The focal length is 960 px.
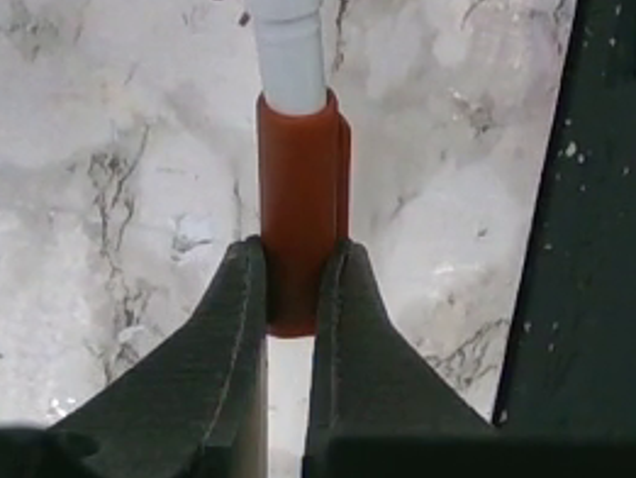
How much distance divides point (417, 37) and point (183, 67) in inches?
2.47

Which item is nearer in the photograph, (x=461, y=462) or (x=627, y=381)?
(x=461, y=462)

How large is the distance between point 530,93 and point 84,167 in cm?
12.0

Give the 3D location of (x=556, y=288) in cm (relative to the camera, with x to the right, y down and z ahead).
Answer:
(6.5, 1.3, 26.0)

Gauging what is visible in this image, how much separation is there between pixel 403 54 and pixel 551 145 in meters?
0.048

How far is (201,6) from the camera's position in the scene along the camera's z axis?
0.249 meters

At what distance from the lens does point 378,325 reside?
109 millimetres

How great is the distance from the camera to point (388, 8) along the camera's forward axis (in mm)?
251

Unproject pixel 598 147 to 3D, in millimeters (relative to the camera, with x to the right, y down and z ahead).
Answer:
(77, -25, 258)

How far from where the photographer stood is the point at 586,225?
0.851 feet

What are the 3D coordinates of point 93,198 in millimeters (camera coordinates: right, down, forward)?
(-58, -11, 251)

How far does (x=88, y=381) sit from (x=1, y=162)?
0.201ft

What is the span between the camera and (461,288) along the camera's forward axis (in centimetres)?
25.8

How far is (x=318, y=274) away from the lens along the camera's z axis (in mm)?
140

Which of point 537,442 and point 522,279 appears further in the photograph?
point 522,279

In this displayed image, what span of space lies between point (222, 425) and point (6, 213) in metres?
0.184

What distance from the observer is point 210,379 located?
94mm

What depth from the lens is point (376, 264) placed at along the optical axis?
0.257 m

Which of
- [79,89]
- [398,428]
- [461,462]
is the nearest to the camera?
[461,462]

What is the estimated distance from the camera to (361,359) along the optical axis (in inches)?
3.87

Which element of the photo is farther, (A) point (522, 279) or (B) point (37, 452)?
(A) point (522, 279)

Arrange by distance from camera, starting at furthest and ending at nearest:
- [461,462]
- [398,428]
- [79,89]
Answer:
[79,89] > [398,428] > [461,462]
